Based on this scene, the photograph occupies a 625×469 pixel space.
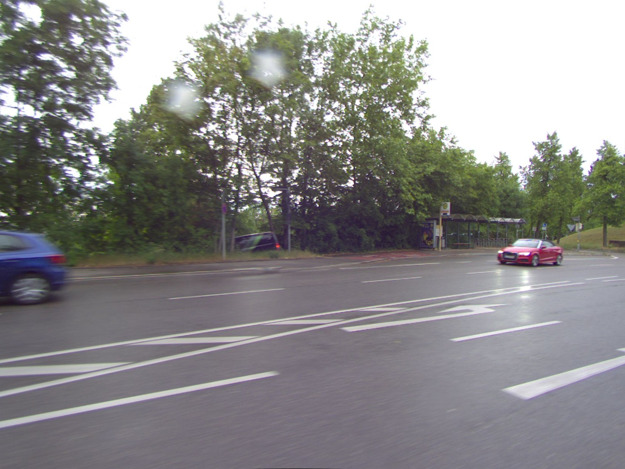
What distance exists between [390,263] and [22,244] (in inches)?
559

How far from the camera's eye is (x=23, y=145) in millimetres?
12007

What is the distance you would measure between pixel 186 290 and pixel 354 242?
1893 centimetres

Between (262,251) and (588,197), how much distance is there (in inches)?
2087

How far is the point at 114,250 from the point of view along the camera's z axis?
1531 centimetres

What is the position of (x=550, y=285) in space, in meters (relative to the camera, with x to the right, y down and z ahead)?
(7.25, 1.49, 11.96)

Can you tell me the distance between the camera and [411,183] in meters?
26.6

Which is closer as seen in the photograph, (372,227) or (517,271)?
(517,271)

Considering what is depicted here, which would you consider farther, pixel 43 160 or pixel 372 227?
pixel 372 227

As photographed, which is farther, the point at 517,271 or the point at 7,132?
the point at 517,271

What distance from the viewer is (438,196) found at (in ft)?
93.7

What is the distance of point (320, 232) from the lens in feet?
85.3

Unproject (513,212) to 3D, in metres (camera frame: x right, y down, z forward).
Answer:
(21.34, -2.26, 41.72)

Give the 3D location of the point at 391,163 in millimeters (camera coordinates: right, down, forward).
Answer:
(4861, -4194, 23912)

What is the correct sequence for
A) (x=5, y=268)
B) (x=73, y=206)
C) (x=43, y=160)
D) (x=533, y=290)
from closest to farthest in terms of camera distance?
(x=5, y=268) → (x=533, y=290) → (x=43, y=160) → (x=73, y=206)

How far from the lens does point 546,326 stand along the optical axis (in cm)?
666

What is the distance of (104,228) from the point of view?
561 inches

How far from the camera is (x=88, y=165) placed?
1452 cm

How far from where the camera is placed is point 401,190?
28911 mm

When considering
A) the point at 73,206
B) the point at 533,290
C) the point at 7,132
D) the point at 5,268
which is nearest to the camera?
the point at 5,268

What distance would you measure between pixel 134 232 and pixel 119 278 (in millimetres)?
5742

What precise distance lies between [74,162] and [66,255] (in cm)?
658

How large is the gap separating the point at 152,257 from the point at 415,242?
887 inches
